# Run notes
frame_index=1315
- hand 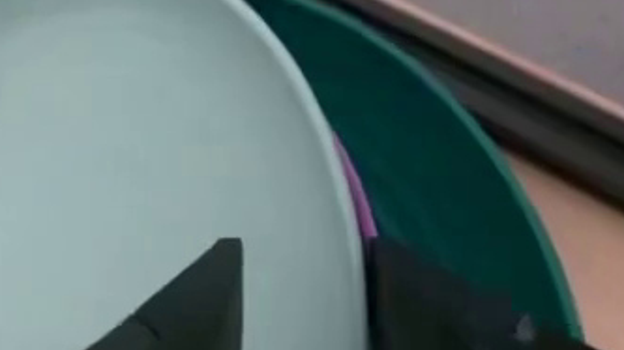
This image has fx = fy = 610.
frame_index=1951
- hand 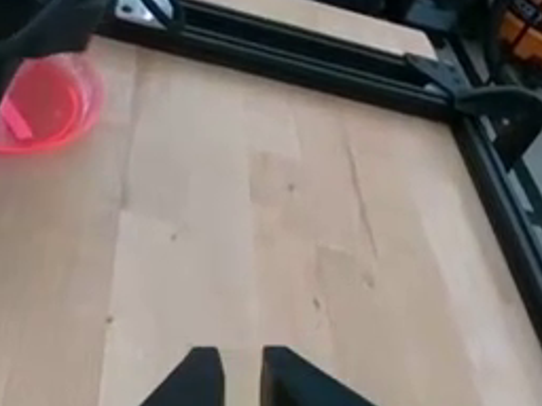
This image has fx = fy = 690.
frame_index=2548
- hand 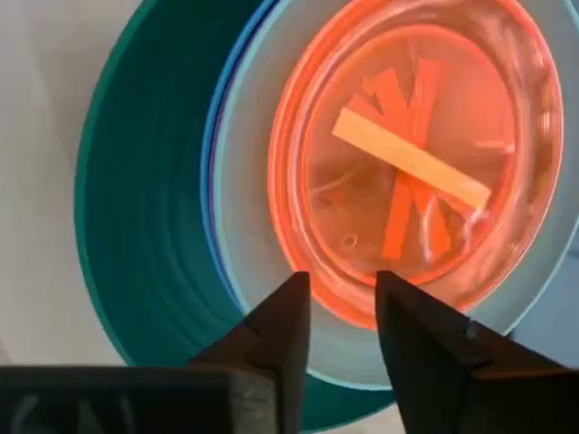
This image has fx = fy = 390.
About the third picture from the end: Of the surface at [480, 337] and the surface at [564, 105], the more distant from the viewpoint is the surface at [564, 105].
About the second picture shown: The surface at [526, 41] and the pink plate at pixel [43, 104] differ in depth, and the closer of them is the pink plate at pixel [43, 104].
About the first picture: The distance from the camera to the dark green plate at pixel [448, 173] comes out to 18.0cm.
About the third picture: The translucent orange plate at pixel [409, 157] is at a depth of 18.0cm.
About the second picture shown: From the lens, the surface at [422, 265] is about 51.2cm away.
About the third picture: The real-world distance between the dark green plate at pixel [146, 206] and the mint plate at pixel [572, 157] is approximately 20.6cm.
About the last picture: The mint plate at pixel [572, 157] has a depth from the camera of 19.3cm.
